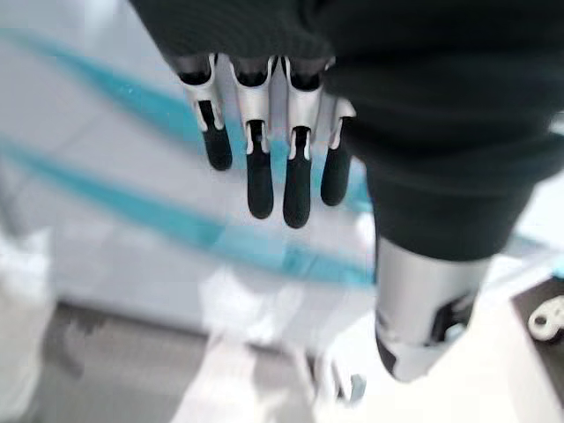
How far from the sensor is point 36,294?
1.263 feet

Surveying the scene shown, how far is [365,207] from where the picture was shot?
0.696ft

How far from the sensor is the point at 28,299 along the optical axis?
0.397 m

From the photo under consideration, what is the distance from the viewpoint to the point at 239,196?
219 millimetres

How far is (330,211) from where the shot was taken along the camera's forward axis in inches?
8.61

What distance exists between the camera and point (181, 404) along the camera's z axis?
477 millimetres
